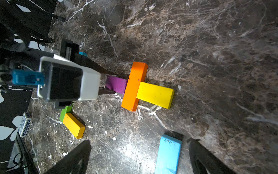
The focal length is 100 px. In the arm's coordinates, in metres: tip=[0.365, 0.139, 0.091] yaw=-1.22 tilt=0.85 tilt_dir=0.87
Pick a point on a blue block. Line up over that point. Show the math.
Blue block: at (168, 153)
Where the gripper would land: (161, 133)
Error right in the image ≈ 0.012 m
Error up in the image ≈ -0.023 m
Image right, in the arm's axes = (cos(yaw), sin(yaw)) = (cos(-1.22), sin(-1.22)) = (0.344, -0.939)
Image up, in the arm's axes = (-sin(yaw), cos(yaw)) = (0.939, 0.344)
Move = error right × image right + error up × image up = 0.012 × (0.344, -0.939) + (-0.023) × (0.939, 0.344) = (-0.017, -0.019) m
Target = tip + move = (0.365, 0.139) + (-0.017, -0.019) = (0.348, 0.120) m
Length of the move = √((-0.017)² + (-0.019)²) = 0.025 m
Lined up before the move (within 0.02 m)? 0.025 ≥ 0.02, so no
